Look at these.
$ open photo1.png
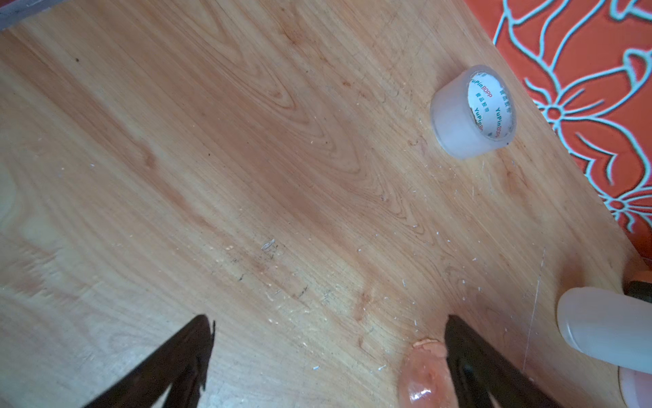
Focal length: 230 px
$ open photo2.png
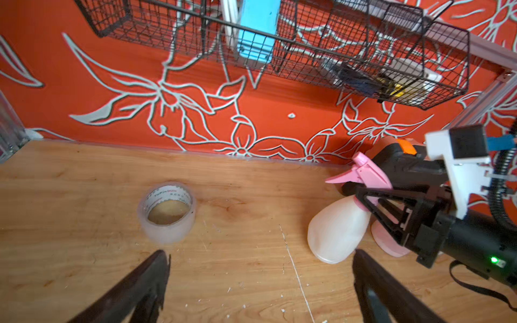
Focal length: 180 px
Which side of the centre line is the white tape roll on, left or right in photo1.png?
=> right
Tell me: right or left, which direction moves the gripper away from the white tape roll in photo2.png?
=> right
